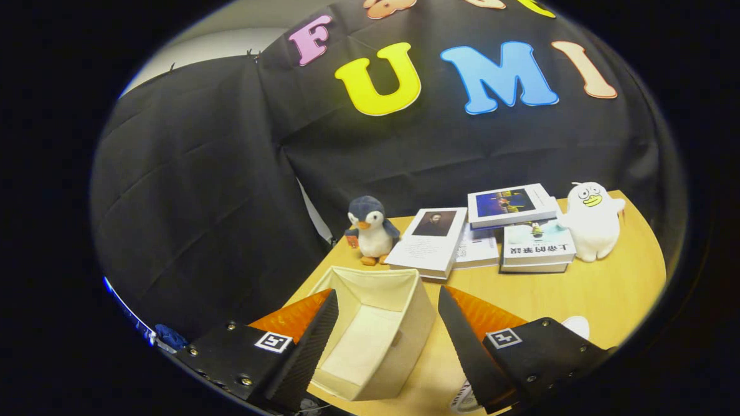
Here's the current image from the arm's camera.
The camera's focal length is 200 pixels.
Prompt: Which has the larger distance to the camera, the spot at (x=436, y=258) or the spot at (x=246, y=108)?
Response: spot at (x=246, y=108)

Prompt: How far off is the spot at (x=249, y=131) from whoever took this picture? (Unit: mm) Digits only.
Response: 846

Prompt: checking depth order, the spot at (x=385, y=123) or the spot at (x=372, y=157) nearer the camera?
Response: spot at (x=385, y=123)

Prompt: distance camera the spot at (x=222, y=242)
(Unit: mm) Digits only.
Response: 729

